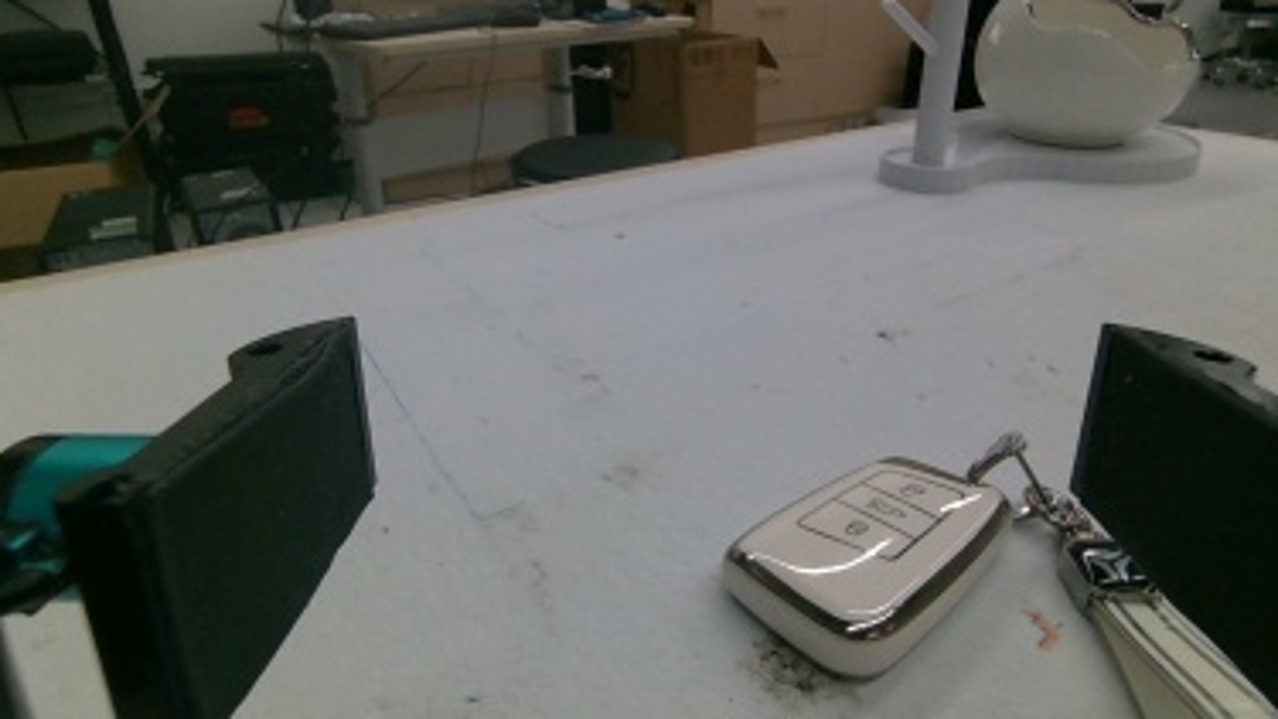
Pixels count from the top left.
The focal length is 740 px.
the glossy silver-and-white car key fob near (867, 557) camera range	16 cm
width of the glossy silver-and-white car key fob near (867, 557)	4 cm
